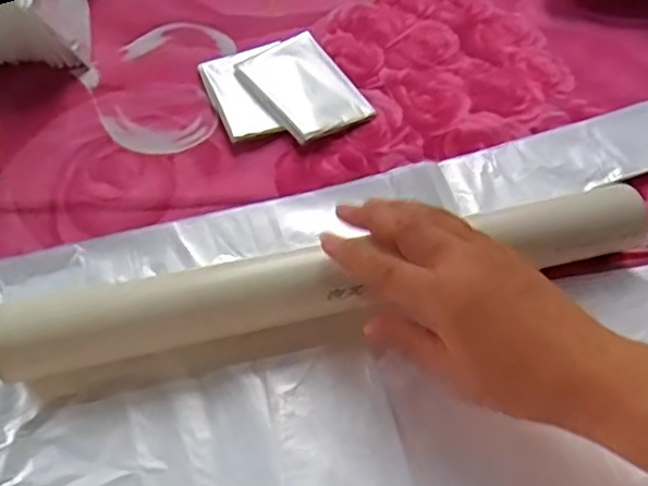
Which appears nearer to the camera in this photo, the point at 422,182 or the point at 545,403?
the point at 545,403

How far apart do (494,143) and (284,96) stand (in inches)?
5.75

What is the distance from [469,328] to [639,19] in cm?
35.7

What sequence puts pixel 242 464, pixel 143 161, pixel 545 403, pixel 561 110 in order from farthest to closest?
pixel 561 110
pixel 143 161
pixel 242 464
pixel 545 403

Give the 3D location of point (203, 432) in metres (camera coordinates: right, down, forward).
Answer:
(-0.060, 0.094, 0.322)

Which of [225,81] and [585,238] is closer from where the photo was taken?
[585,238]

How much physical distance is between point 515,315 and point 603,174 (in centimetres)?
18.9

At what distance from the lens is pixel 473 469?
1.059 ft

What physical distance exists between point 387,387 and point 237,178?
6.46 inches

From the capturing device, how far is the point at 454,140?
0.44 metres

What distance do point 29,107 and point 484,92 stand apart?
31.8cm

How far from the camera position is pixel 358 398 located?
0.34 meters

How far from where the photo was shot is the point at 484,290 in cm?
28.9

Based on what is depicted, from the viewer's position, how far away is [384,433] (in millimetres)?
328

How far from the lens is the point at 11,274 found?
36.1cm

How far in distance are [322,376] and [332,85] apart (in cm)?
20.9

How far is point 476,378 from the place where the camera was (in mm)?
291

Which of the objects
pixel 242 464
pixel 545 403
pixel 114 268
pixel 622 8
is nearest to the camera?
pixel 545 403

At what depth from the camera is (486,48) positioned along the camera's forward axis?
1.627 feet

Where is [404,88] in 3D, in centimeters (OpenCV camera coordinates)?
(5.7, -11.0, 46.5)

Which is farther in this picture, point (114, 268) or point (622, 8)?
point (622, 8)

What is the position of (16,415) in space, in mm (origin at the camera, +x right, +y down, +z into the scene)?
(-154, 86, 320)

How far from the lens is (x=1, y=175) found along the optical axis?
15.89 inches
